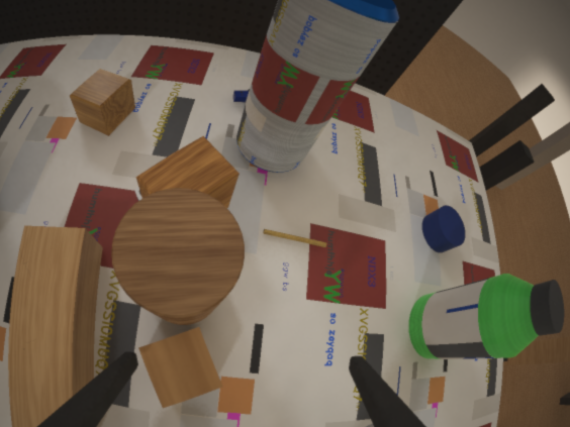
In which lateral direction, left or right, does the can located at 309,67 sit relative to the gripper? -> right
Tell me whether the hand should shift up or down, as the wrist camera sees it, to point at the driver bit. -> up
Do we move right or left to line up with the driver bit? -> right
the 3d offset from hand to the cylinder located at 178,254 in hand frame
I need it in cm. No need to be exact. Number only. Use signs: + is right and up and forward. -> [-2, +5, -1]
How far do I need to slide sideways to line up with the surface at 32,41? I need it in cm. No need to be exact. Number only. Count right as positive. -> -25
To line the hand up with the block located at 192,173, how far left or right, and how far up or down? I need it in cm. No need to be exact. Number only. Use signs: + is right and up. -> [-3, +8]
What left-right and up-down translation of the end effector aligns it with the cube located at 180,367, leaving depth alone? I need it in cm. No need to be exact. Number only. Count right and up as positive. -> [-3, -1]
